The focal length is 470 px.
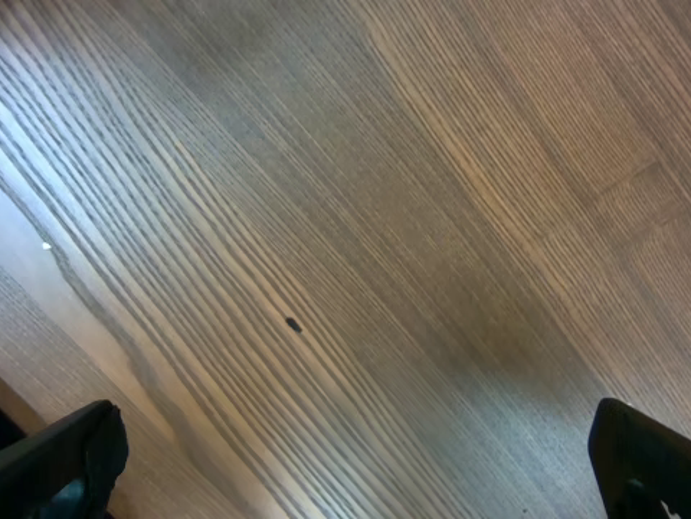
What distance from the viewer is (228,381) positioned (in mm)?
322

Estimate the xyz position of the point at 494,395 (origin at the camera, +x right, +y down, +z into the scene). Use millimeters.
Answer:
(101, 92, 313)

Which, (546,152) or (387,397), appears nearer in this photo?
(546,152)

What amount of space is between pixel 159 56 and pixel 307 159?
10.4cm

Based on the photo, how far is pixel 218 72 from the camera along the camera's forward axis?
27.4cm

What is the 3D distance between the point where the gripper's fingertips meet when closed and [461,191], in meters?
0.212

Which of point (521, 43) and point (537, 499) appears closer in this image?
point (521, 43)

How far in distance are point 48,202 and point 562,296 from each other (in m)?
0.332

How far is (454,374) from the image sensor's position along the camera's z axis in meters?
0.311

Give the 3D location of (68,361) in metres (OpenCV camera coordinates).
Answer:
(-0.192, 0.070, 0.326)

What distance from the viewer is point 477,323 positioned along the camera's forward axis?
301 millimetres

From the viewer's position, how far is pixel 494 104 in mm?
268

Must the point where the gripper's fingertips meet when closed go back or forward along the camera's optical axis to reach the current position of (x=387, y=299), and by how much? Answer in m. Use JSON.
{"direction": "forward", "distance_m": 0.206}

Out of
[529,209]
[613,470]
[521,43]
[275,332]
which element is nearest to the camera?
[613,470]

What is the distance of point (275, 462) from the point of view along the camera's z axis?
336 millimetres

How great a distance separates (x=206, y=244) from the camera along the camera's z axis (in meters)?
0.299

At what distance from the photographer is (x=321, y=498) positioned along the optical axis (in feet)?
1.117

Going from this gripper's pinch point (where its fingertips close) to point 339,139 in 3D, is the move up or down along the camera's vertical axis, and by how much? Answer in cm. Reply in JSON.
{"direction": "up", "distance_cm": 10.5}

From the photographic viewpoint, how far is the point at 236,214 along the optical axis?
0.293m

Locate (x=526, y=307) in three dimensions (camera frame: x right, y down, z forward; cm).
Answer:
(11.6, 3.1, 29.7)

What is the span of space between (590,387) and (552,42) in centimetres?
21.9

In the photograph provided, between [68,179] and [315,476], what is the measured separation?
0.851ft

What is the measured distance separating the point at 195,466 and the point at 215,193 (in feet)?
0.653

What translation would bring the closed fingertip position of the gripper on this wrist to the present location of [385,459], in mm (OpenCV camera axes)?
(27, 107, 234)

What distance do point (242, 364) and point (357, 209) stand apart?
0.131 meters

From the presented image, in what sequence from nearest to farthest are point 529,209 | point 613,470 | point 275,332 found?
point 613,470
point 529,209
point 275,332

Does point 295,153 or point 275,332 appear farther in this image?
point 275,332
